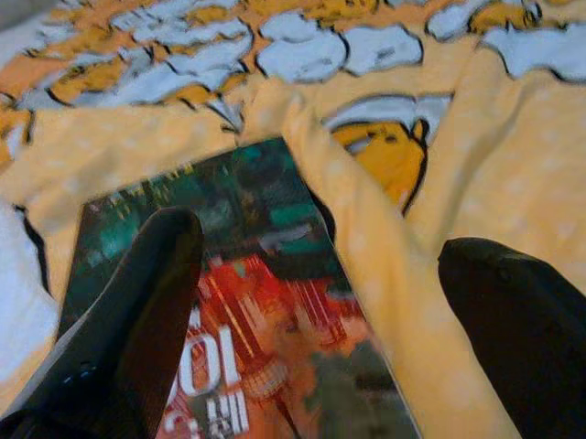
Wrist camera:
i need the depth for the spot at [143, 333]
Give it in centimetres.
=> 6.4 centimetres
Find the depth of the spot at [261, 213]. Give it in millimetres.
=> 198 millimetres
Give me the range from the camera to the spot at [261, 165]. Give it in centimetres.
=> 22.5 centimetres
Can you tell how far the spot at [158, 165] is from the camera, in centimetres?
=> 25.4 centimetres
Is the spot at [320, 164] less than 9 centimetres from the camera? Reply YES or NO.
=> NO
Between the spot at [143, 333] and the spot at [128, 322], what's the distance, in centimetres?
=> 0.4 centimetres
